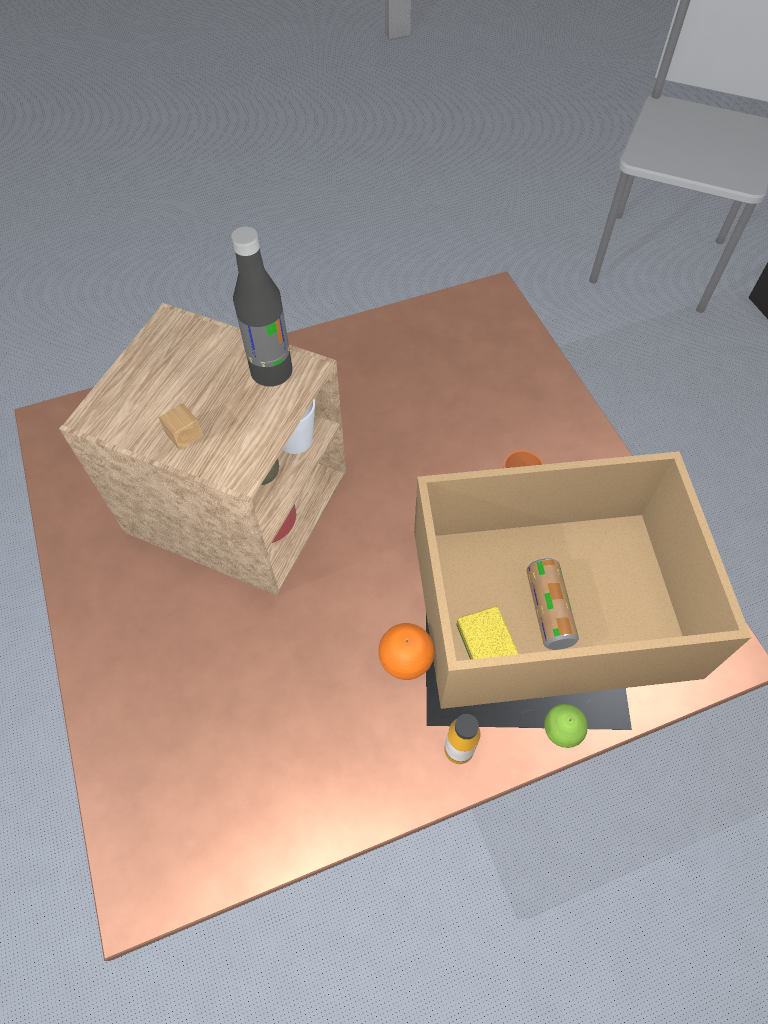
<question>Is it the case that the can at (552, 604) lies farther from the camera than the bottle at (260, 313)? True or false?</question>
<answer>True.</answer>
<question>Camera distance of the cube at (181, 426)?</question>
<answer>960 mm.</answer>
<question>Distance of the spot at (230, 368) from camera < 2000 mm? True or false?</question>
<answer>True.</answer>
